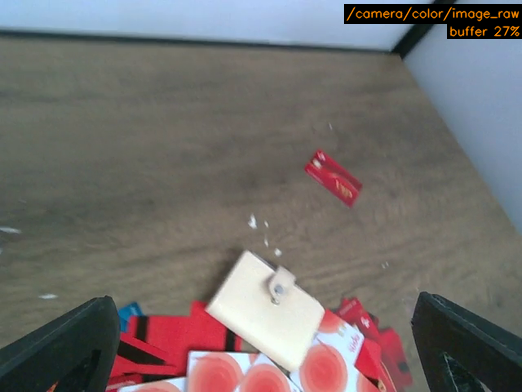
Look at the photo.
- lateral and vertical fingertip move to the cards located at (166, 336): left by 8.9 cm; down by 16.3 cm
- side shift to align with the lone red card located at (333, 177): right by 10.0 cm
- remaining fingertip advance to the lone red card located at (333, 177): 36.1 cm
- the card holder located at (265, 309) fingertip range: 23.1 cm
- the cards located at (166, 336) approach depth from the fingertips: 13.7 cm
